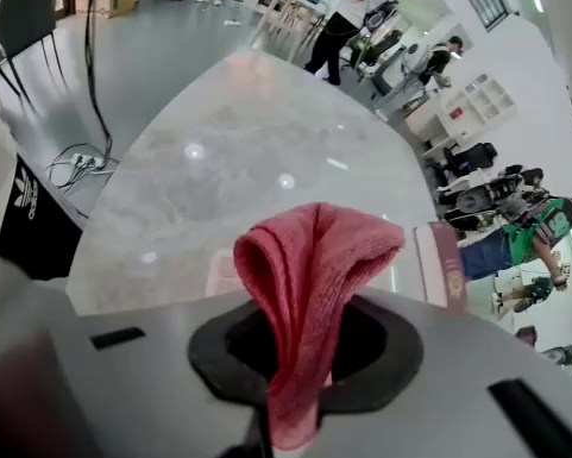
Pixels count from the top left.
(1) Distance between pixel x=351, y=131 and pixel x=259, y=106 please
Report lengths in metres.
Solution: About 0.220 m
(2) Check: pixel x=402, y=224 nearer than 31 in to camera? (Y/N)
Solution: Y
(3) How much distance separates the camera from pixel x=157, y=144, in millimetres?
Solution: About 181 mm
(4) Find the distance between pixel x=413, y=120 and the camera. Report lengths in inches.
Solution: About 101.8 in
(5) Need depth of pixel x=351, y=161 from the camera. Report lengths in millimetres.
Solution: About 320 mm
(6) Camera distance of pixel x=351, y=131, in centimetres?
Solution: About 35.3 cm
